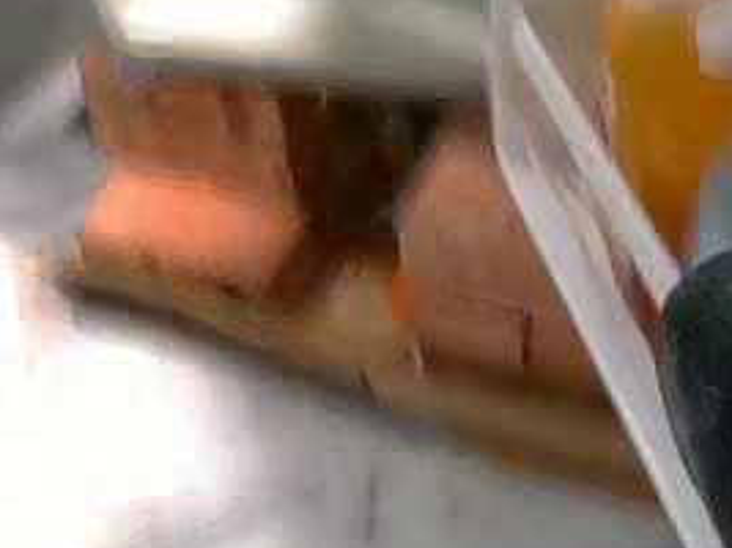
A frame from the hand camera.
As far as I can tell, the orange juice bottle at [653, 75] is 51.4 cm from the camera.
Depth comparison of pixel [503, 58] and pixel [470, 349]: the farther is pixel [470, 349].
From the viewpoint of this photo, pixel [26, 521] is 90.2 cm away.
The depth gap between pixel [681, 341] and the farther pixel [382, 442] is 80.9 cm.
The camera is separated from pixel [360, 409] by 93.0 cm.
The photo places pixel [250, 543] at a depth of 86.9 cm.
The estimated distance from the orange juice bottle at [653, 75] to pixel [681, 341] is 43.6 cm.
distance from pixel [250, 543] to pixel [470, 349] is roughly 22.8 cm
